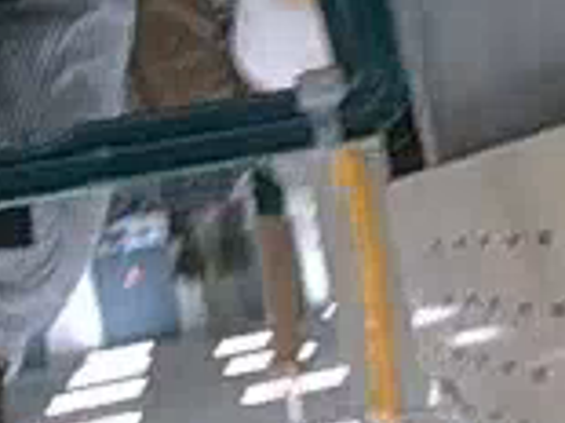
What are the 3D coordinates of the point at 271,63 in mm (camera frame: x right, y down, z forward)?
(-3, -50, 263)

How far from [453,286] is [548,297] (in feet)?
0.323

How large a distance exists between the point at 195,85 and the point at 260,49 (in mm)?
1464

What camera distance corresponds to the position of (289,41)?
24.1 cm

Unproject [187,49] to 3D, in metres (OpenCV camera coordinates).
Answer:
(-0.191, -0.333, 1.612)

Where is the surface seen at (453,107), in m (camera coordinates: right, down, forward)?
(0.098, -0.060, 0.446)

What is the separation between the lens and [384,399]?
10.02 inches

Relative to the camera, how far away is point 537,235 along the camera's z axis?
314 mm

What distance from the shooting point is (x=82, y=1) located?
1.181m

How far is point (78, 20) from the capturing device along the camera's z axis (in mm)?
1177

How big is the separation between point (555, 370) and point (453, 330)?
0.105m

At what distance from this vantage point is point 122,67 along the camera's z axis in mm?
1280

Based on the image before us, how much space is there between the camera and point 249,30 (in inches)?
10.09

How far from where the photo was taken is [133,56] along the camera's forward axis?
1.670m

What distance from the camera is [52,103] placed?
1159 millimetres
